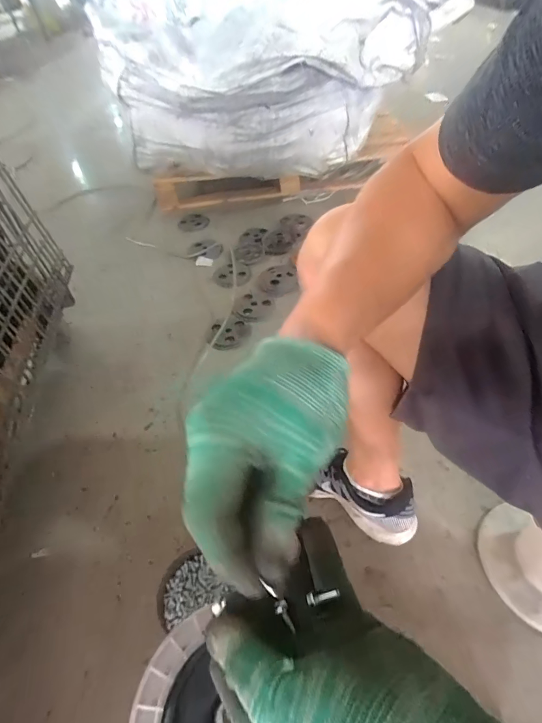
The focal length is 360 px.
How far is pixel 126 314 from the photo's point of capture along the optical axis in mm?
1112

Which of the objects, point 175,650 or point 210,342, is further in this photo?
point 210,342

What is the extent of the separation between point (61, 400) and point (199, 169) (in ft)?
3.109

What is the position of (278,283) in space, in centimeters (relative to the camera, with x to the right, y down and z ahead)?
(2.3, -23.8, 111.6)

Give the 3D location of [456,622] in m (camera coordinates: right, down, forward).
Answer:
(0.282, 0.396, 0.554)

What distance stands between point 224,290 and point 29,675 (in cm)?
96.2

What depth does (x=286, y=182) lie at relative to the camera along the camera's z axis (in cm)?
147.8

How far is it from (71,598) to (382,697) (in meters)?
0.648

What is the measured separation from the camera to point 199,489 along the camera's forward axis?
6.78 inches

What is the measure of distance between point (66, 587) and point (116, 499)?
0.156 metres

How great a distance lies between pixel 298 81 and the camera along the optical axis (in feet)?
3.511

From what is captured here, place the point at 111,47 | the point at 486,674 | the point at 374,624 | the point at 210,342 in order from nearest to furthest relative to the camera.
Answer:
the point at 374,624 < the point at 486,674 < the point at 210,342 < the point at 111,47

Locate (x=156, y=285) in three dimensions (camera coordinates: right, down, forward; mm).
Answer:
(-373, -246, 1184)

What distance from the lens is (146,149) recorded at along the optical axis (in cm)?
128.2

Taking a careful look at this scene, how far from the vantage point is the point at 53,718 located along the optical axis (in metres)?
0.522

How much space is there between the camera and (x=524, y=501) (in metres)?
0.388

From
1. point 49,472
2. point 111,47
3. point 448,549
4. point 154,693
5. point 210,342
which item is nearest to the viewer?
point 154,693

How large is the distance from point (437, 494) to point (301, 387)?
62.1 cm

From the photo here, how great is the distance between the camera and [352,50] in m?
1.081

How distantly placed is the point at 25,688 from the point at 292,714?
640 millimetres

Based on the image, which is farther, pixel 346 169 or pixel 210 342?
pixel 346 169

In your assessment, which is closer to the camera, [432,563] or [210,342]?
[432,563]

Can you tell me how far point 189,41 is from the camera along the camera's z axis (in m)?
1.060
